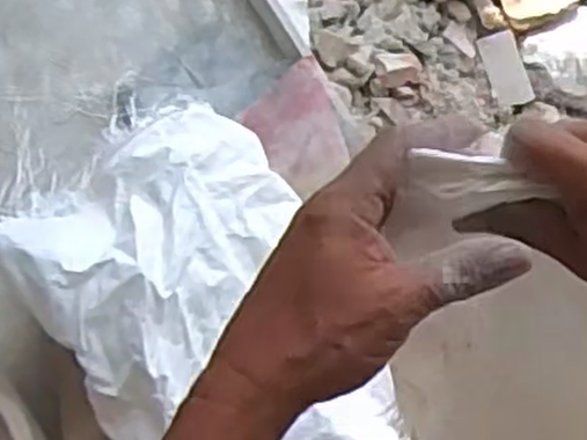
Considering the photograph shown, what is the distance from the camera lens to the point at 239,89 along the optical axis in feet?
4.739

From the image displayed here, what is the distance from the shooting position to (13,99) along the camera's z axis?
142.9cm

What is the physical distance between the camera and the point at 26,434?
1.275 meters

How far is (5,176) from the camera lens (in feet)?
4.540

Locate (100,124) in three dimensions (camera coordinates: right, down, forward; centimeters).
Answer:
(-28.1, -14.8, 139.5)

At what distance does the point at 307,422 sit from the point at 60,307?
13.02 inches

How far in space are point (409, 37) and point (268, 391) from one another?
1.422 m

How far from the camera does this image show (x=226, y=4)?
150.0 cm

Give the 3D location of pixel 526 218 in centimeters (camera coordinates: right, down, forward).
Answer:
(10.3, 0.0, 37.4)

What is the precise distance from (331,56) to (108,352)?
72.6 centimetres

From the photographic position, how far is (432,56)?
1684mm

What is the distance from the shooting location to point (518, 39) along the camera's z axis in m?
1.724

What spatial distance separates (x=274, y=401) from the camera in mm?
350

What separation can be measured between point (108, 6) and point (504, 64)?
0.753 m

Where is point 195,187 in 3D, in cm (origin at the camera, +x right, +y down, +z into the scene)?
(-12.1, -4.5, 117.6)

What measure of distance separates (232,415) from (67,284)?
2.716 ft

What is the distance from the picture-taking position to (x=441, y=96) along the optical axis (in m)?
1.660
